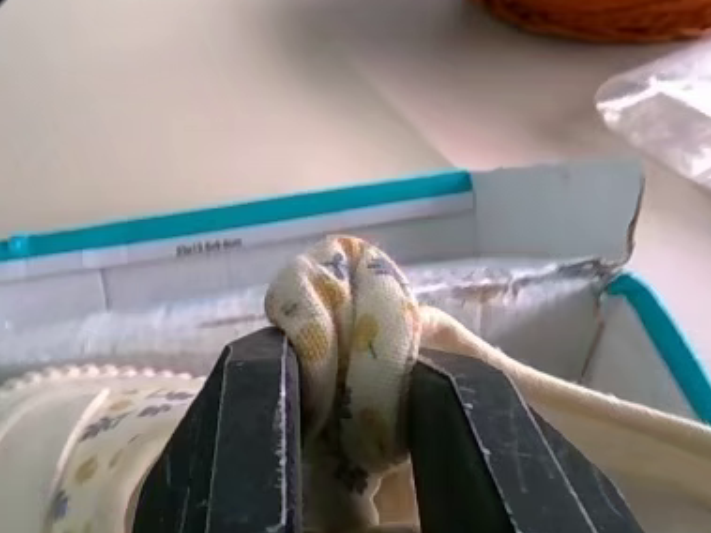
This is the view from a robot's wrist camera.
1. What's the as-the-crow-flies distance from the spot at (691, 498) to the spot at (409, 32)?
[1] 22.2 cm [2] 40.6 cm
2
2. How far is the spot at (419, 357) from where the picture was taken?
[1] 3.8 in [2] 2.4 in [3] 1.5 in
1
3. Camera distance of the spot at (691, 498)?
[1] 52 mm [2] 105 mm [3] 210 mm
2
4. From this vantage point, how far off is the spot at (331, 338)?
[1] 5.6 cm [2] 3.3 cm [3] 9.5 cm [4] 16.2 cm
3
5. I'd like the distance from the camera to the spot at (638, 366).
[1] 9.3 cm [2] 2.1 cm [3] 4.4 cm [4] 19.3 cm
4
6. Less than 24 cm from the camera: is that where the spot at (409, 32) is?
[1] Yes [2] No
2
